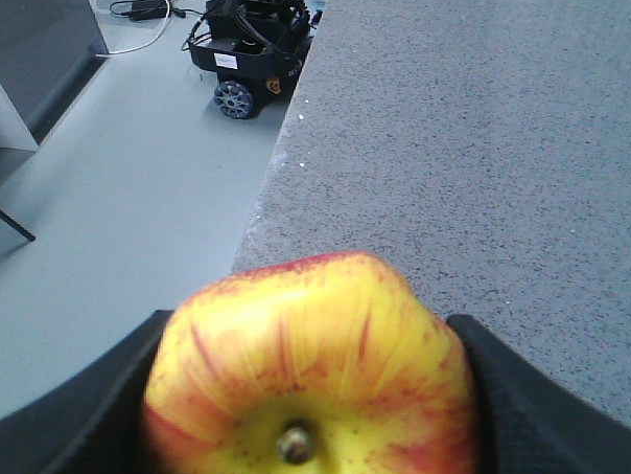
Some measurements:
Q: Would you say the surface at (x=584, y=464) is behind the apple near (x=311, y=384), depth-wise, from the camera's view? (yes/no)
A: no
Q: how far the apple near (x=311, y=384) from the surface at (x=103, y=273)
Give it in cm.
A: about 160.6 centimetres
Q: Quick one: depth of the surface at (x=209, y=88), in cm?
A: about 211.3 centimetres
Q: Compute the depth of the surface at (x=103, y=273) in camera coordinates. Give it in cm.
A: about 156.1 centimetres
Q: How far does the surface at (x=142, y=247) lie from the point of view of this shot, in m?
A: about 1.616 metres
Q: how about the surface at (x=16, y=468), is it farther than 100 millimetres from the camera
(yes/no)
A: no
